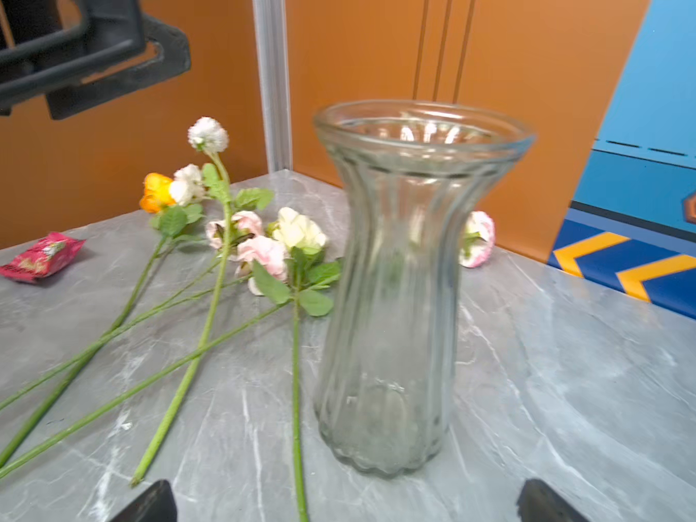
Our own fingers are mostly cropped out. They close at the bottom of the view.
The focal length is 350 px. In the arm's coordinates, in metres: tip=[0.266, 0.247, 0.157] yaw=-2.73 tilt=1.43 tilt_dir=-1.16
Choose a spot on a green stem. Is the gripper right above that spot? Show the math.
Green stem: at (92, 417)
Spot straight below the gripper: below the image
Gap right in the image ≈ -0.189 m
Gap up in the image ≈ 0.124 m
Image right, in the arm's axes = (cos(yaw), sin(yaw)) = (cos(-2.73), sin(-2.73)) = (-0.916, -0.400)
Image up, in the arm's axes = (-sin(yaw), cos(yaw)) = (0.400, -0.916)
Move = gap right * image right + gap up * image up = -0.189 * (-0.916, -0.400) + 0.124 * (0.400, -0.916) = (0.223, -0.038) m
Goal = tip + move = (0.266, 0.247) + (0.223, -0.038) = (0.489, 0.209) m
Distance to move = sqrt(0.223^2 + (-0.038)^2) = 0.226 m
Lined up (within 0.02 m)? 0.226 >= 0.02, so no
